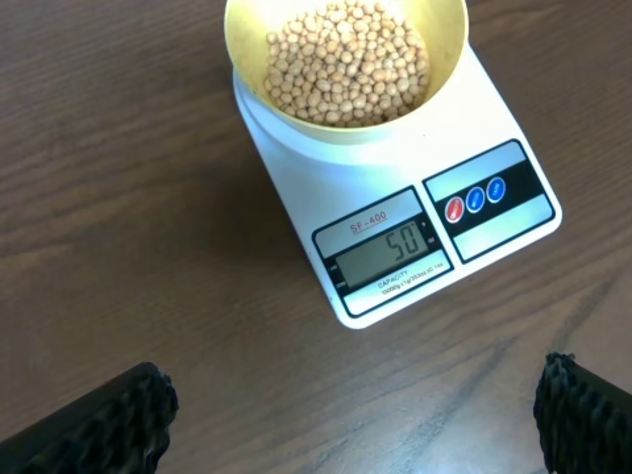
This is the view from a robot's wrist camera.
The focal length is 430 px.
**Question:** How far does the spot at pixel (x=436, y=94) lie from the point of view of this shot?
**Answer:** approx. 0.195 m

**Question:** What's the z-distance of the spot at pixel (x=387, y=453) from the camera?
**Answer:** approx. 0.238 m

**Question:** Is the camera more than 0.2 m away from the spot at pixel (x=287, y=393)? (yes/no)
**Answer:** yes

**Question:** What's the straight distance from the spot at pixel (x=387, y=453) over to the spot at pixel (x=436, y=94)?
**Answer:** approx. 0.195 m

